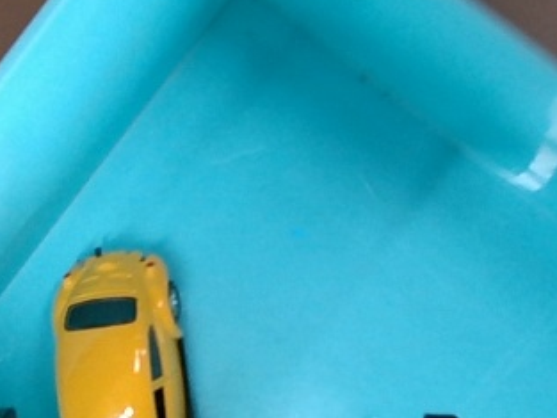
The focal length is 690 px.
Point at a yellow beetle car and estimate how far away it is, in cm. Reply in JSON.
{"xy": [125, 393], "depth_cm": 24.0}
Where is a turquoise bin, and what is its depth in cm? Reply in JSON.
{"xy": [54, 68], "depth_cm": 20.1}
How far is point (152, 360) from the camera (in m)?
0.247
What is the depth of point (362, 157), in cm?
27.7
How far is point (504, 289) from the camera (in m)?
0.271
